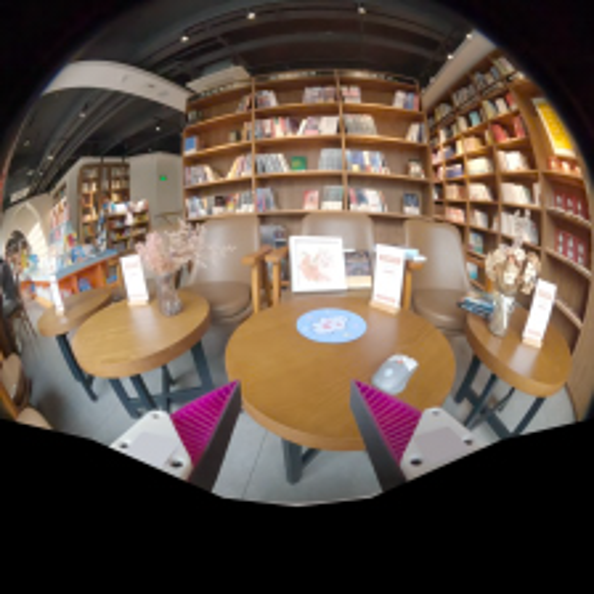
**Question:** Which of the round wooden bench @ x=266, y=385 and pixel x=237, y=266 is the camera farther from?
(A) the round wooden bench @ x=266, y=385
(B) pixel x=237, y=266
**Answer:** B

**Question:** How distant is the round wooden bench @ x=266, y=385 from pixel x=330, y=486?
(A) 0.33 m
(B) 0.94 m
(C) 0.56 m
**Answer:** C

**Question:** How far is pixel x=242, y=229 from me, looking through this camera?
(A) 1.43 m
(B) 2.76 m
(C) 0.74 m
(D) 5.33 m
**Answer:** A

**Question:** Guess how far pixel x=279, y=242 is from the lens.
(A) 4.33 m
(B) 1.19 m
(C) 2.27 m
(D) 8.26 m
**Answer:** C

